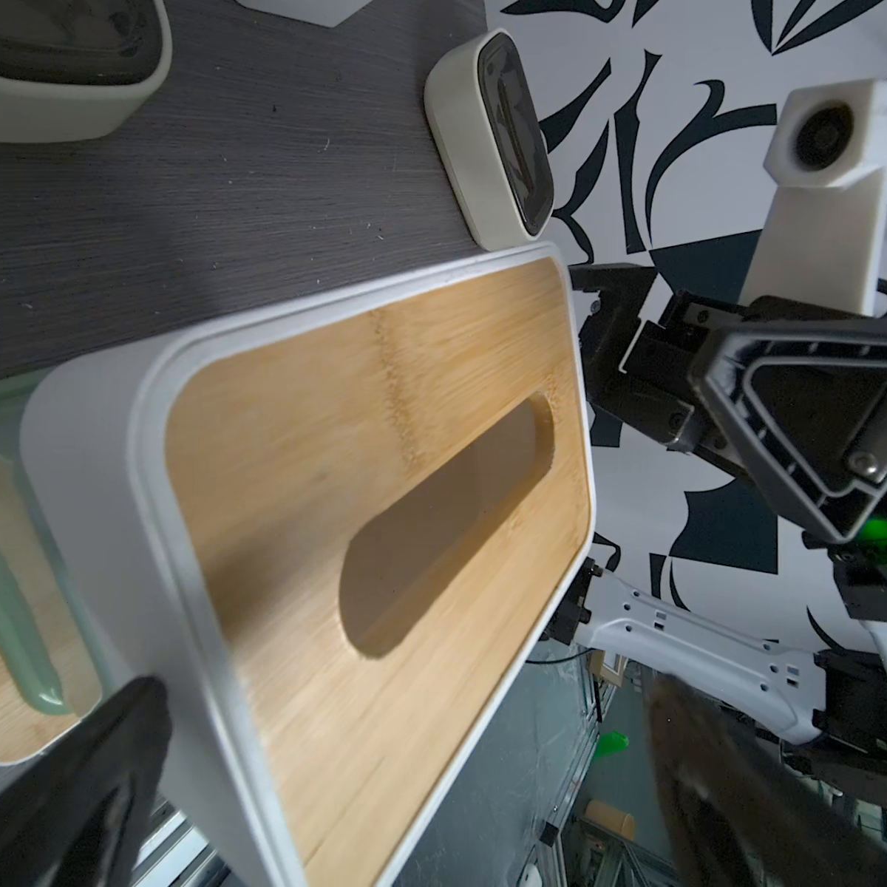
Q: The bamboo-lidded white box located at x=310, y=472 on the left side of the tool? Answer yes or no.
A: yes
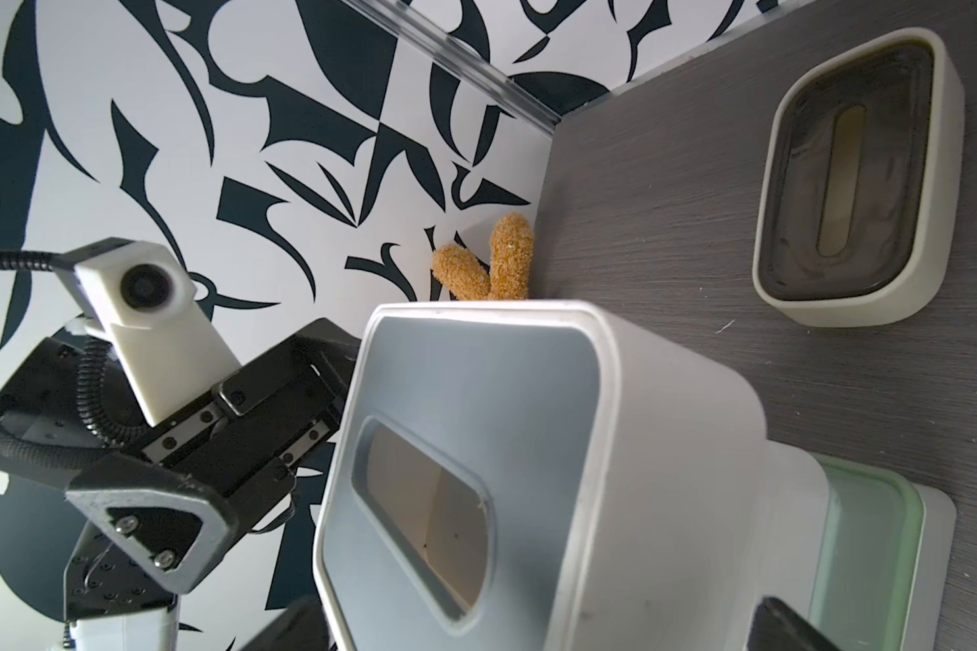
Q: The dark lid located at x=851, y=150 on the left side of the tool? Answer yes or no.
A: no
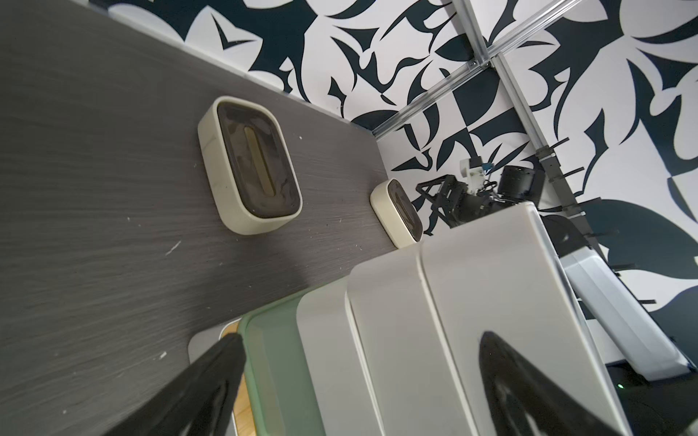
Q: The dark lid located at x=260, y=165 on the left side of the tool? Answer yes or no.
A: yes
